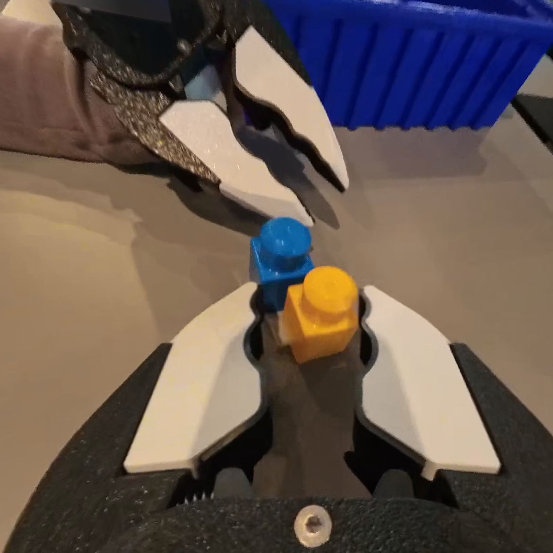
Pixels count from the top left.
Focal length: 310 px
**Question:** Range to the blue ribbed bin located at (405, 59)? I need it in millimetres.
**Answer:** 285 mm.

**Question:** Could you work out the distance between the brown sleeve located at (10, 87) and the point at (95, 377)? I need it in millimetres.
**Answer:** 198 mm.

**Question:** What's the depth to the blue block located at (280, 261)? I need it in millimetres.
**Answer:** 163 mm.

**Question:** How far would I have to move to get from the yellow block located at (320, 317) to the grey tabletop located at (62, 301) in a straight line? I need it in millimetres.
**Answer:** 152 mm.

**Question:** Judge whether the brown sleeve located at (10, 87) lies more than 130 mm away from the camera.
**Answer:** Yes.

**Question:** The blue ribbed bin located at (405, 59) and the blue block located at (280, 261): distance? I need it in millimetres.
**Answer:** 245 mm.

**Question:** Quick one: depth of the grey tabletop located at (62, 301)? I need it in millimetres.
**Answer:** 197 mm.

